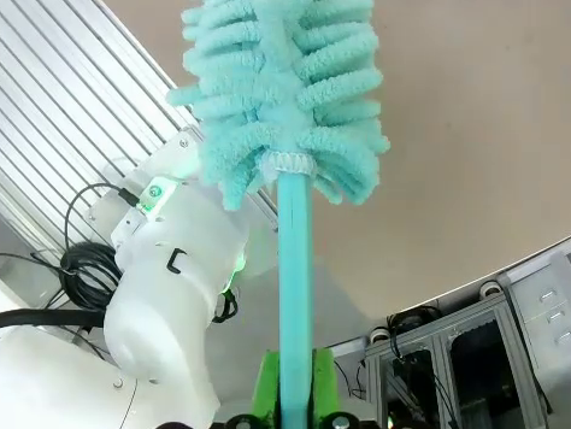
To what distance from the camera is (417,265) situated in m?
0.453

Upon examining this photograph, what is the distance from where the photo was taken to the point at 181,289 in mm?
436

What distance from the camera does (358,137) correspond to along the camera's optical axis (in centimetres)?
12.5

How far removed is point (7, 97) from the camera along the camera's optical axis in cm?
53.7

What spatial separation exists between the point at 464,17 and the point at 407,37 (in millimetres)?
52

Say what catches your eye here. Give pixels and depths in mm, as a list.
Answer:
- tabletop (512, 130): 357 mm

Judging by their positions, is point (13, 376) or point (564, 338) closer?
point (13, 376)

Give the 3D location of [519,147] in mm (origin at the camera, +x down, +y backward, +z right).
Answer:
(-66, -365, 220)

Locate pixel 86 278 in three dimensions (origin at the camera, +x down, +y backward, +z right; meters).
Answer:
(0.109, -0.698, -0.349)

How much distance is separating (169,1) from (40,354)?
0.315 metres

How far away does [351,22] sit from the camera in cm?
13.3

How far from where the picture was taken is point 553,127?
1.141 feet

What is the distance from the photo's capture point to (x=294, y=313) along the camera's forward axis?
0.117 m

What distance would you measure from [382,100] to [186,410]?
12.76 inches

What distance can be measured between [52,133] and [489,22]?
572mm

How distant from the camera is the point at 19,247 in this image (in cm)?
70.3

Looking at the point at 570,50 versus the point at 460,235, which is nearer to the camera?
the point at 570,50

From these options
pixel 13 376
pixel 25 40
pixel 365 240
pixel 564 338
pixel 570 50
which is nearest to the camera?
pixel 13 376
